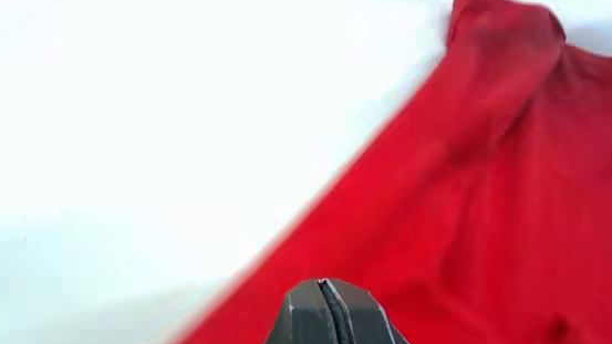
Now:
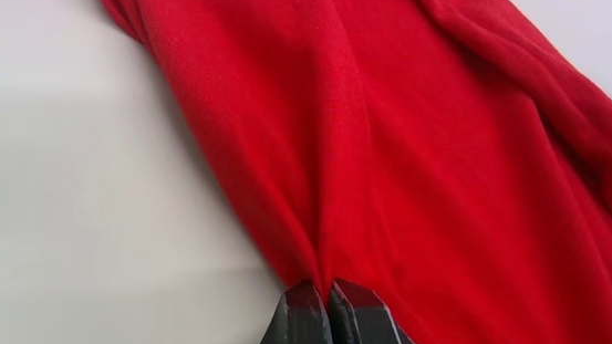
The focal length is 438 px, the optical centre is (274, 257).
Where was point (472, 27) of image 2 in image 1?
out of view
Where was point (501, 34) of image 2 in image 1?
out of view
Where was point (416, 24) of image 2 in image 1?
out of view
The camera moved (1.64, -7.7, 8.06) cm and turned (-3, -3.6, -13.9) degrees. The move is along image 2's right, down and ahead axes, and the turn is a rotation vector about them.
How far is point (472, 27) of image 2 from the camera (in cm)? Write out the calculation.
Same point in image 1: out of view, so can't triangulate
Depth by eye ≈ 16.2 cm
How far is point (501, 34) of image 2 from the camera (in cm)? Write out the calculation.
Same point in image 1: out of view, so can't triangulate
Depth by eye ≈ 16.6 cm
